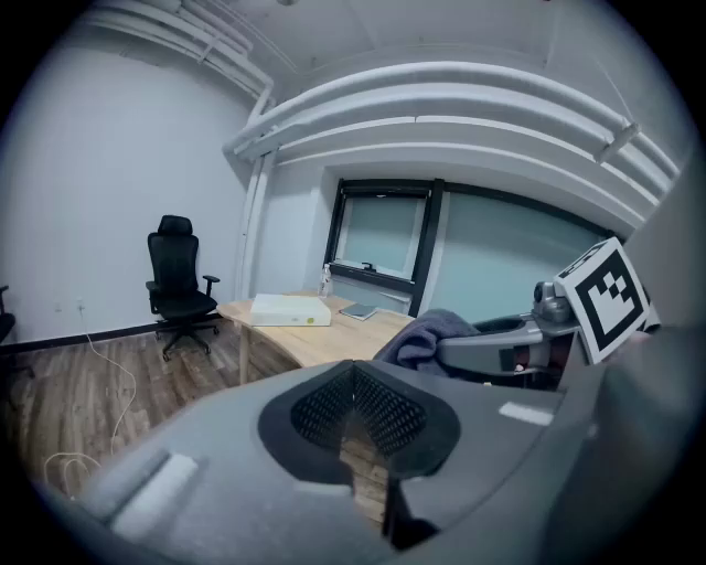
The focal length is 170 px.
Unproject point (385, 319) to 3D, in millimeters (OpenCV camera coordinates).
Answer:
(187, 232, 920)

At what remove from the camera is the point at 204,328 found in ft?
4.45

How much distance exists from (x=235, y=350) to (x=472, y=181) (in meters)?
2.52

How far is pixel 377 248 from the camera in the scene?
1516 millimetres

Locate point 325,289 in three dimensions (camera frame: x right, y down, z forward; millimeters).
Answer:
(-182, 75, 1130)

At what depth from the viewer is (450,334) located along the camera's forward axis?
0.14 meters

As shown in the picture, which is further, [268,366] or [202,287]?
[202,287]

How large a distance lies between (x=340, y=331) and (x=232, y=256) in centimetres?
186.5

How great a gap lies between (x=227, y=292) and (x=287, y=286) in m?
0.97

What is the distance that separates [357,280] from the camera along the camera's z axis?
1.59 metres

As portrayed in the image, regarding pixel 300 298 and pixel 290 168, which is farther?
pixel 290 168

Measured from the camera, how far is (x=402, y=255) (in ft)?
4.66

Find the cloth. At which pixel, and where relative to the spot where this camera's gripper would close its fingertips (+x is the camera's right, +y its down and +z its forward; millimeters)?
[425, 336], offset (61, 1, 37)

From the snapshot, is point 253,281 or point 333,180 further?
point 253,281

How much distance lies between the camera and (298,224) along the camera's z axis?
1484mm

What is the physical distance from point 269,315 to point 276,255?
1.24 m

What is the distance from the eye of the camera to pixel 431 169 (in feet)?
3.37

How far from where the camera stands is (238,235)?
5.899 ft
